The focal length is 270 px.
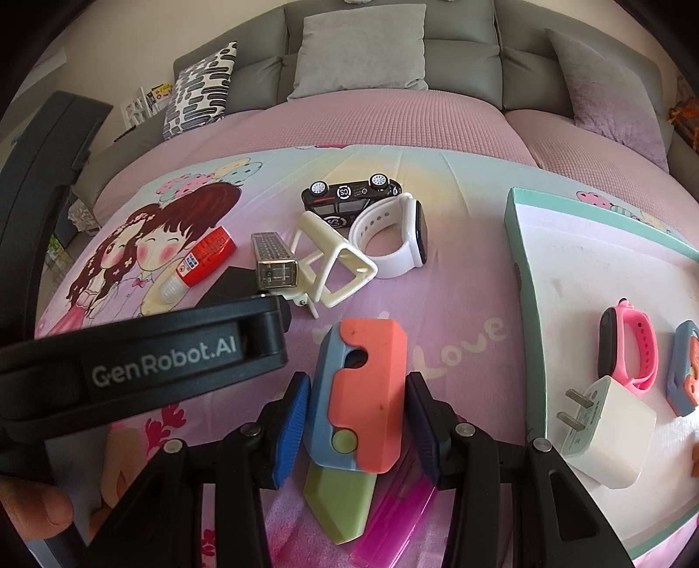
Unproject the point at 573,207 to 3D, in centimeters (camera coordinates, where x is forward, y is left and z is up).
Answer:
(14.4, -16.8, 7.8)

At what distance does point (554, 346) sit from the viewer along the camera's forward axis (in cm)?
11.7

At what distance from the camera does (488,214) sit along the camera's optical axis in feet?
0.608

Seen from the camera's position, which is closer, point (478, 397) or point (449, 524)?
point (449, 524)

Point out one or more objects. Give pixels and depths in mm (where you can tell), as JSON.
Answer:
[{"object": "tray", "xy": [524, 279], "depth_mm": 122}, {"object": "white plug", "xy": [607, 437]}, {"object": "toy knife", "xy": [358, 402], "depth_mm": 104}, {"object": "pink band", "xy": [629, 345]}]

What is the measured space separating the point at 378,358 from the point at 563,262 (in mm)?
151

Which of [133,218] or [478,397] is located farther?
[133,218]

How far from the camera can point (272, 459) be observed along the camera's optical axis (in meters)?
0.067

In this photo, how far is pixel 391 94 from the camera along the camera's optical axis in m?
0.484

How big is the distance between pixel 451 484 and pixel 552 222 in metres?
0.197

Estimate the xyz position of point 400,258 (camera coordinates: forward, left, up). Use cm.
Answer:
(15.1, -2.6, 2.9)

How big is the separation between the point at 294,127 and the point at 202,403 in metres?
0.480

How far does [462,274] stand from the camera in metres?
0.157

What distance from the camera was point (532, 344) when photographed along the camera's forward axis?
0.345 ft

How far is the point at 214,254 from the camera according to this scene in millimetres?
186

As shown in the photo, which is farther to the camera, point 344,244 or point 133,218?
point 133,218

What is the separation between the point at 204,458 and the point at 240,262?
0.512 ft

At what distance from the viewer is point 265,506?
9.6 cm
